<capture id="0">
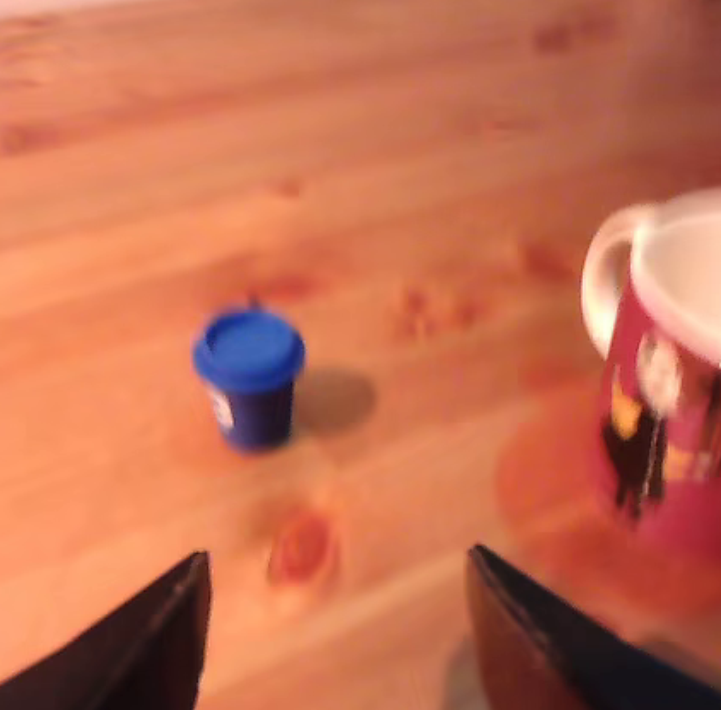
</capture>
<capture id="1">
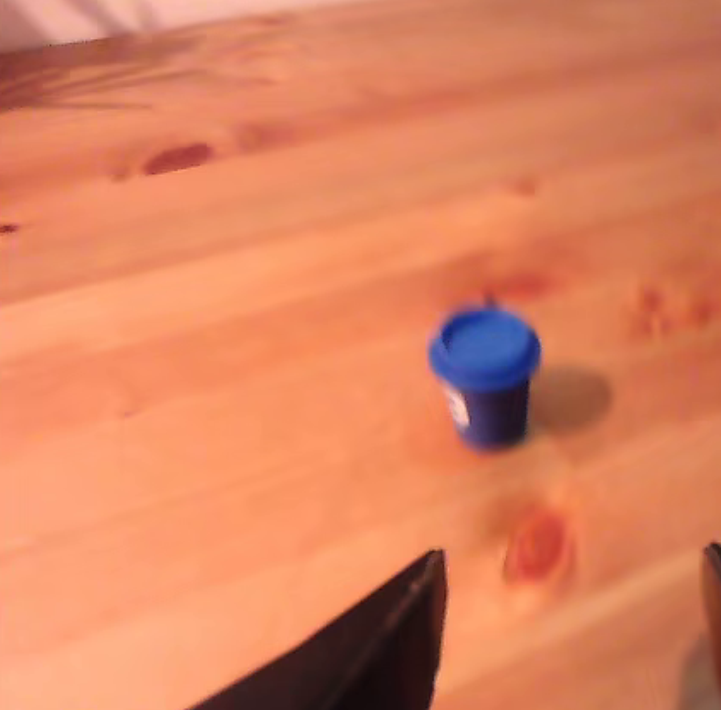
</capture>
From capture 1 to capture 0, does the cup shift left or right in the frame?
left
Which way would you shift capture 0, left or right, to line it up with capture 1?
right
